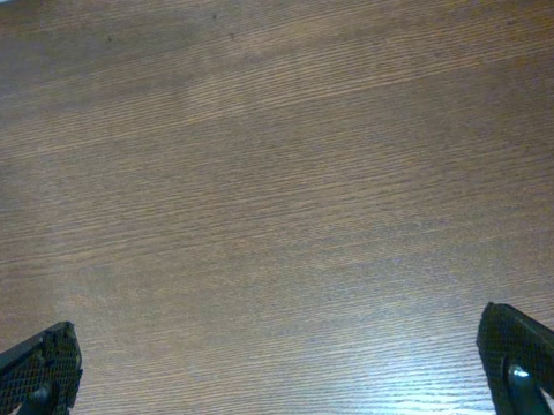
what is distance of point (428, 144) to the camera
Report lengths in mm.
315 millimeters
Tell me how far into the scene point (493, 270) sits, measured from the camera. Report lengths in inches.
12.1 inches
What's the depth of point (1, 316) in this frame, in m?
0.309 meters
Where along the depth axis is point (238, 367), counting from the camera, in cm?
30.4 centimeters
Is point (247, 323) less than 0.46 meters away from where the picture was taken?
yes
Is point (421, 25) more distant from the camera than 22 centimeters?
yes
